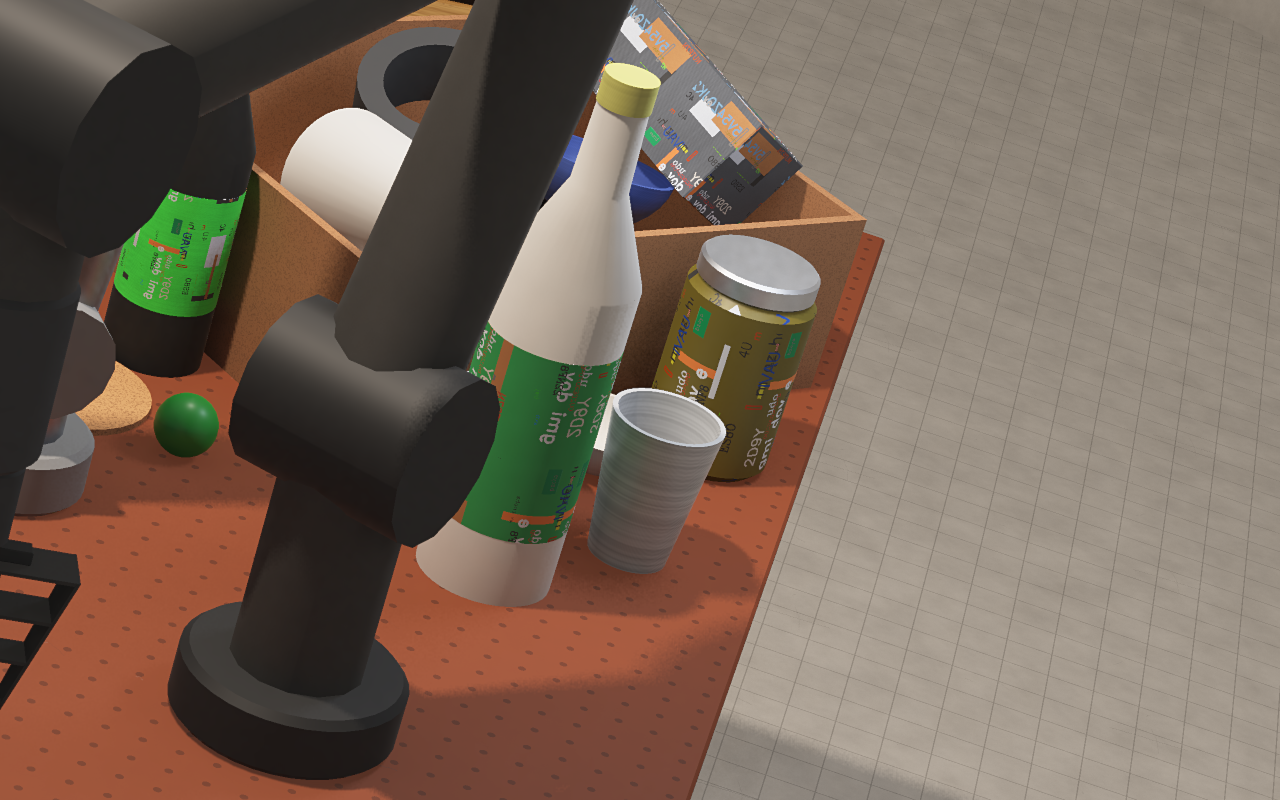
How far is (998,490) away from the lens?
13.163 feet

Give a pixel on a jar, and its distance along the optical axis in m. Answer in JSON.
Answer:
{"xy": [740, 343], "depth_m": 2.328}

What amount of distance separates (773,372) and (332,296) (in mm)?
274

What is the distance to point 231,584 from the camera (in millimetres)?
2102

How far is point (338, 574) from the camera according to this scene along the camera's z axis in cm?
192.3

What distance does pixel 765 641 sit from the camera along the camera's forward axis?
3586mm

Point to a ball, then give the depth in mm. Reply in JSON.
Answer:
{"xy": [186, 425], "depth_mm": 2191}

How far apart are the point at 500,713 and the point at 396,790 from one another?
111 millimetres

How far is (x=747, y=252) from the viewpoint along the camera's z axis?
92.75 inches

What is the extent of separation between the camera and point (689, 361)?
234.5 cm

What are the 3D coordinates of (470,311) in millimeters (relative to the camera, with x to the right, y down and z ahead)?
(-80, -42, 1893)

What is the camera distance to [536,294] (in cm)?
208.7

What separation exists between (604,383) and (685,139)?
0.381 m

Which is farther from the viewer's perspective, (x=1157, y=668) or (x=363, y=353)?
(x=1157, y=668)

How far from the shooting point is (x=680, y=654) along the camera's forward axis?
2.172 meters

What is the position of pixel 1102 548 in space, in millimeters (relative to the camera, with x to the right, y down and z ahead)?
(458, 147, 3959)

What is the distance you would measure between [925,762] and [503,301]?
1.450 metres

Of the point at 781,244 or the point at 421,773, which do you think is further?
the point at 781,244

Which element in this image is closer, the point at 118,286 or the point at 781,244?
the point at 118,286
